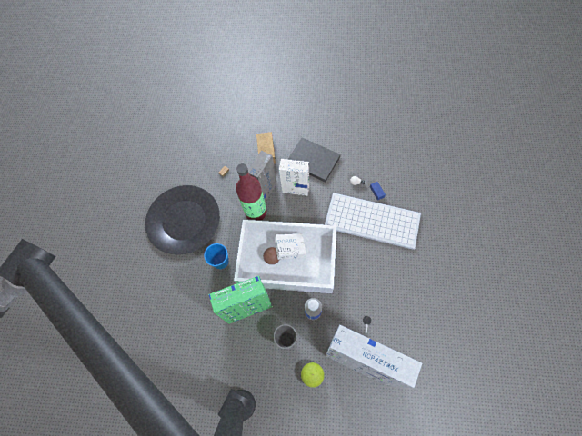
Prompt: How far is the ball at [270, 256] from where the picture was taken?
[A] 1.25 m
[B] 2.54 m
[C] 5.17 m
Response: A

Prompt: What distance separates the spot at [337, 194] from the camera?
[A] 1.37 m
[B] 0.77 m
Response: A

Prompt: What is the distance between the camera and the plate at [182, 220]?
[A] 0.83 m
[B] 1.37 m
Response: B

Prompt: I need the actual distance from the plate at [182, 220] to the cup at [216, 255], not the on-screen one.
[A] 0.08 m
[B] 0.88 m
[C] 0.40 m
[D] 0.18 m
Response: D

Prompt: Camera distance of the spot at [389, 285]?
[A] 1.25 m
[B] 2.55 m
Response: A

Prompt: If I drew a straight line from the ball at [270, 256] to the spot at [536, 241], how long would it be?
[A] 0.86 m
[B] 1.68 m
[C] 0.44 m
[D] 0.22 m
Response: A

